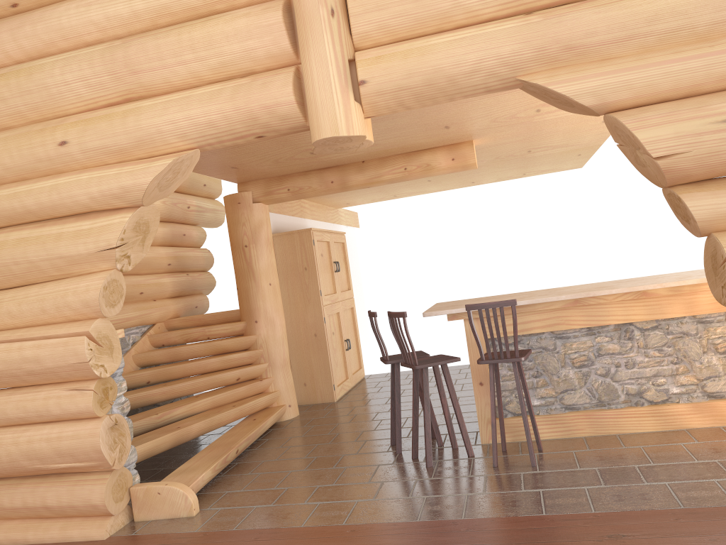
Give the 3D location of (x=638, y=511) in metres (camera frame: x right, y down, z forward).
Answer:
(1.69, 1.46, 3.86)

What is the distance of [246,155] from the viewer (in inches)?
252

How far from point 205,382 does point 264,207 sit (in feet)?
7.52

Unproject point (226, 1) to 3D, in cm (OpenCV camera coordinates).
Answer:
(-97, -193, 449)

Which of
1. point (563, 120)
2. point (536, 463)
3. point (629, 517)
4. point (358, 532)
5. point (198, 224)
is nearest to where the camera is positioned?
point (629, 517)

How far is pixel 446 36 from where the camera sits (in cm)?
407

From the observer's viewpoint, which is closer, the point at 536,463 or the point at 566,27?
the point at 566,27

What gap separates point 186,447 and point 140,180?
3.77 m

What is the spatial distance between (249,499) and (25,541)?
1694mm

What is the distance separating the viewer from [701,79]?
3.75 m

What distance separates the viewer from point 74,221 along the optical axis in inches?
191

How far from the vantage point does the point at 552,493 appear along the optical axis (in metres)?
4.33

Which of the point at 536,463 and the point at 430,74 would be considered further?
the point at 536,463

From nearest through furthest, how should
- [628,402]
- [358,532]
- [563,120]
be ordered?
[358,532] → [628,402] → [563,120]

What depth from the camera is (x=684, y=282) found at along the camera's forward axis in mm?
5157

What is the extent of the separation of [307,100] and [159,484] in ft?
10.3

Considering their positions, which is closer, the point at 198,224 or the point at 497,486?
the point at 497,486

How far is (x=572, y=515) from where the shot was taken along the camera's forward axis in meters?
3.93

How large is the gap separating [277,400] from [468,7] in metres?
5.34

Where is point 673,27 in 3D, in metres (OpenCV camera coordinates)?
(1.85, -1.46, 3.75)

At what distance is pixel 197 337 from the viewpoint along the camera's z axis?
310 inches

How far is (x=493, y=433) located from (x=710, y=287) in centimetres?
197

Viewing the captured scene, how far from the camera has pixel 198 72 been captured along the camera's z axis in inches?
177
